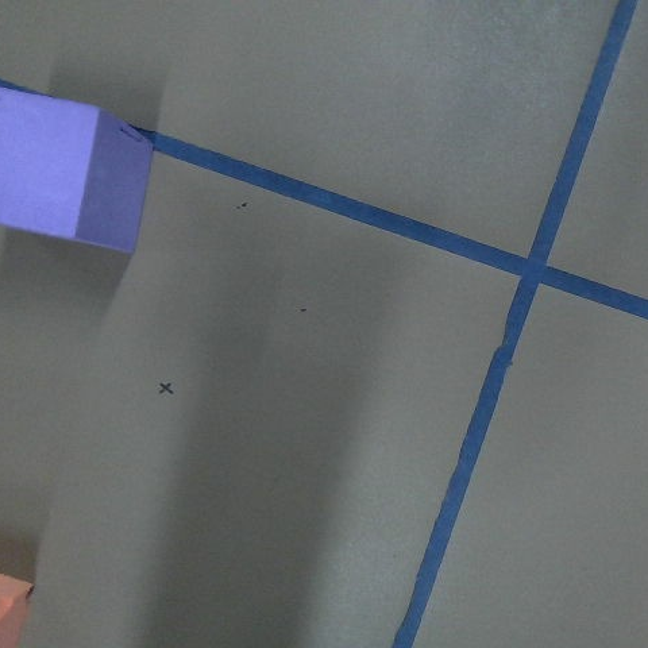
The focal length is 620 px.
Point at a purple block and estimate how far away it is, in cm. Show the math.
Location: (53, 170)
Edge pixels: (38, 232), (67, 100)
Apparent size = √((67 - 38)² + (232 - 100)²) = 135 px
Real size ≈ 5.9 cm
Depth = focal length × real size / apparent size = 620 × 5.9 / 135 = 27.1 cm
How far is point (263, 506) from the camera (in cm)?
33.3
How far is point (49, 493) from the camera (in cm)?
33.3
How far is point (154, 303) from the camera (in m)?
0.333
